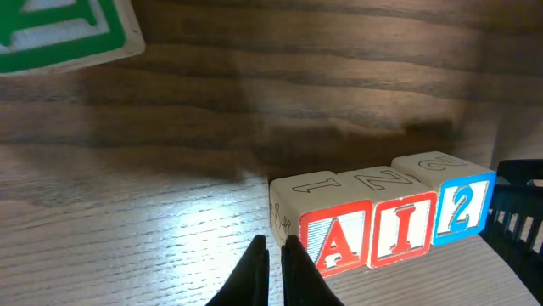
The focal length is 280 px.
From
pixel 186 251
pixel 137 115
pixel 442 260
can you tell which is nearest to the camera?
pixel 137 115

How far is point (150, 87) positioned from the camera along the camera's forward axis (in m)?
0.094

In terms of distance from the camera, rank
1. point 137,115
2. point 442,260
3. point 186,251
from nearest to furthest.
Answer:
point 137,115, point 186,251, point 442,260

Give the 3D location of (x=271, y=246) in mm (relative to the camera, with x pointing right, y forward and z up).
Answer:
(-1, 128, -43)

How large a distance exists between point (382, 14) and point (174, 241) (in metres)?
0.126

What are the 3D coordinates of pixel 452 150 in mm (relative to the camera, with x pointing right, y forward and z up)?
(95, 145, 1)

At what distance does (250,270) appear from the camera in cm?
6.8

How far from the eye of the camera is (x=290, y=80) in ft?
0.354

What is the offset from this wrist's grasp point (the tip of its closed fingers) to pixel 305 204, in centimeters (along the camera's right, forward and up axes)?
(1.2, 0.2, 1.6)

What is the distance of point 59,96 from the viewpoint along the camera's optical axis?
0.087 metres

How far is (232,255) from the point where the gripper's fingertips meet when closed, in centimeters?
3.6

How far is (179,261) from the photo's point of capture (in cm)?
11.7

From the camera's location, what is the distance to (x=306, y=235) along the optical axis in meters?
0.094

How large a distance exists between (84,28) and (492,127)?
18.4 cm

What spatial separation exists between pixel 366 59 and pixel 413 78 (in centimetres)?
2.7

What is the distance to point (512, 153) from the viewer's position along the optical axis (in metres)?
0.160

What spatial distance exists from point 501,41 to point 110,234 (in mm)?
196

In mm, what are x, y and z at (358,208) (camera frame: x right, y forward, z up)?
(30, 98, -20)

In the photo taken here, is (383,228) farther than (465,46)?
No

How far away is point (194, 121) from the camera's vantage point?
10.2 centimetres

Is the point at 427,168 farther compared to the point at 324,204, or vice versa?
the point at 427,168

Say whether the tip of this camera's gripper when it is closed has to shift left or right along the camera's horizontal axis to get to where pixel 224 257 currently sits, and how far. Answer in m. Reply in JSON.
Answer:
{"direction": "left", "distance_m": 0.021}

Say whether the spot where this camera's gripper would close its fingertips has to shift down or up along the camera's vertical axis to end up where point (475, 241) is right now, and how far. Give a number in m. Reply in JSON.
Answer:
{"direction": "down", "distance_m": 0.022}

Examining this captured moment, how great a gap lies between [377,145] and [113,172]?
11.1 cm

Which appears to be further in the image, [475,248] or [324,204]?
[475,248]

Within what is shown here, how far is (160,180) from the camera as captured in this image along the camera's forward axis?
105 millimetres

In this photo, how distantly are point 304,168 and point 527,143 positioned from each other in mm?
142
